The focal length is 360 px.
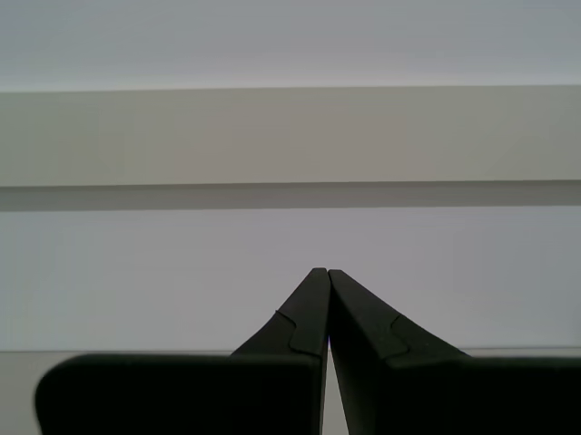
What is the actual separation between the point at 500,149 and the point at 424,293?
0.194 metres

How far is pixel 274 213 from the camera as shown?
1.381 ft

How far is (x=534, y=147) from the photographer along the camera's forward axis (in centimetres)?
36.1

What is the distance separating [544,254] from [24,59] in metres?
0.607

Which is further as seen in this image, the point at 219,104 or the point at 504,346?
the point at 504,346

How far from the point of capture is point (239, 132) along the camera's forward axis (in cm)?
35.4

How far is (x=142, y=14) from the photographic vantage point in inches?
12.85

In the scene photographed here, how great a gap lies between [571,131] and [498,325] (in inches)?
10.01

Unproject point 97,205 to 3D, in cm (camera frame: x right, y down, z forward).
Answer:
(-22.9, -1.2, 42.2)

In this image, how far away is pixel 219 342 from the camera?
474mm

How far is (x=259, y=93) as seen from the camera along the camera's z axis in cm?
33.9

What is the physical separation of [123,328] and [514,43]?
0.548 metres

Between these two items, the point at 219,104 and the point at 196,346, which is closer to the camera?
the point at 219,104

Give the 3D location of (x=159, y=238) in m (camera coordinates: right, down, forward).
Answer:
(-0.158, 0.028, 0.431)

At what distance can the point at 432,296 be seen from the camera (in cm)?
45.2

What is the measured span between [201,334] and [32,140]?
297 millimetres

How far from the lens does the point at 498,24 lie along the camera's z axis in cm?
33.0

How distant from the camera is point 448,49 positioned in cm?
33.5

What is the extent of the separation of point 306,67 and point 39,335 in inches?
19.11

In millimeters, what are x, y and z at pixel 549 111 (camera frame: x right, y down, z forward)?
(256, -102, 348)
